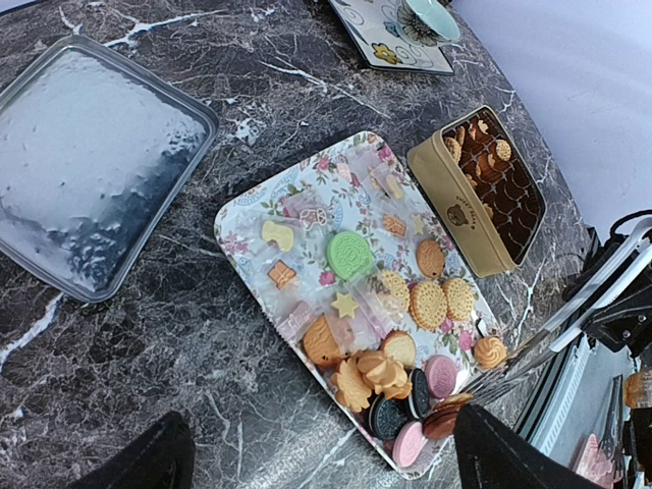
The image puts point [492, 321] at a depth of 37.2 centimeters.
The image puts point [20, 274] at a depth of 18.0 centimeters.
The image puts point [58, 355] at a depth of 18.1 centimeters.
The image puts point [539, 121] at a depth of 72.6 centimeters.
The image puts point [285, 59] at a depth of 34.7 centimeters.
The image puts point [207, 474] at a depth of 20.4 centimeters.
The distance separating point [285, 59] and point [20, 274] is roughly 32.7 centimeters.
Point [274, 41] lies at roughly 34.8 centimeters from the camera.
